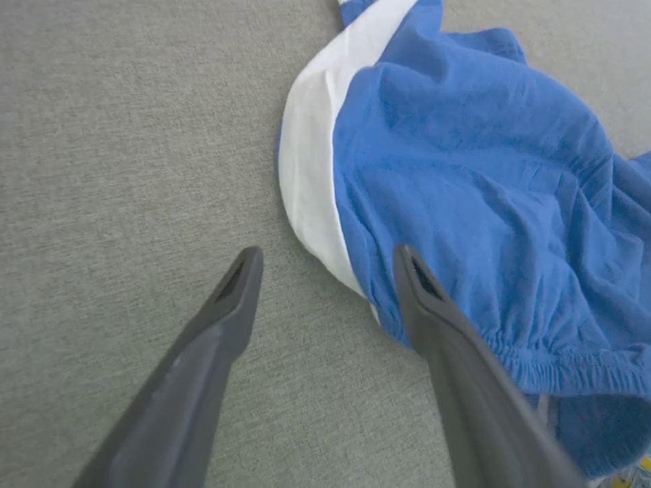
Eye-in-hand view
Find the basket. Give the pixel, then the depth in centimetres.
Not in view.

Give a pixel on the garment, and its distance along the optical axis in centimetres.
x=494, y=189, 17.7 cm

